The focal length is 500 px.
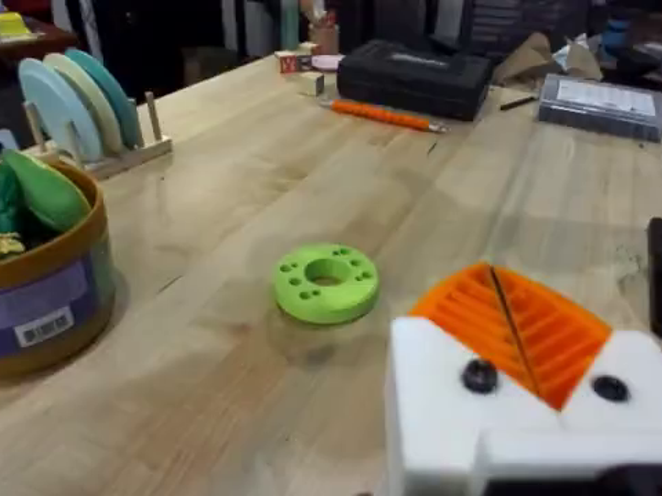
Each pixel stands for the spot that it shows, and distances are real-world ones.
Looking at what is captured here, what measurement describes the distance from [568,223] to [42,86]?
1.873ft

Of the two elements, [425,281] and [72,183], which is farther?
[425,281]

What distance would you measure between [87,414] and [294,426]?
0.13 meters

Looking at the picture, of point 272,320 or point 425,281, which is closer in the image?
point 272,320

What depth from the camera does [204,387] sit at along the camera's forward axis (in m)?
0.35

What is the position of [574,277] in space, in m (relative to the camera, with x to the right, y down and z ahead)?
(0.230, 0.028, 0.459)

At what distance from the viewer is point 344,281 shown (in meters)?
0.43

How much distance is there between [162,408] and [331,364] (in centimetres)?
11.6

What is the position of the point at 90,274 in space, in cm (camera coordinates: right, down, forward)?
(-15.8, 1.8, 34.6)

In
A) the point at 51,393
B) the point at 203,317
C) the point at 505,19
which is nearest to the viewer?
the point at 51,393

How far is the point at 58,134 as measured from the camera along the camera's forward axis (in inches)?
22.46

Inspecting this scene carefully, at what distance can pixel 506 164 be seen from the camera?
651 millimetres

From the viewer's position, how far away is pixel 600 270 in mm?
468

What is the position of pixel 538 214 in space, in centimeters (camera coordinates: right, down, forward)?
(23.4, -3.8, 55.1)

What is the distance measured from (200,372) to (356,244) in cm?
19.8

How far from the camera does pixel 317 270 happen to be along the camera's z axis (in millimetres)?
438

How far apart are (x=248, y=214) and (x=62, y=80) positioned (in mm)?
225

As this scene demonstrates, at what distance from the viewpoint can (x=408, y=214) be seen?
0.54 meters

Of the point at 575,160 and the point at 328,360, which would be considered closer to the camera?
the point at 328,360

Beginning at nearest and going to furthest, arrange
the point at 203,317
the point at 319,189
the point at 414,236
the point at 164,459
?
the point at 164,459, the point at 203,317, the point at 414,236, the point at 319,189

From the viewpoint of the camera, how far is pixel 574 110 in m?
0.76

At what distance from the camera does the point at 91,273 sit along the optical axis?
0.35 metres

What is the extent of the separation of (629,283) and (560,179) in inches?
8.13
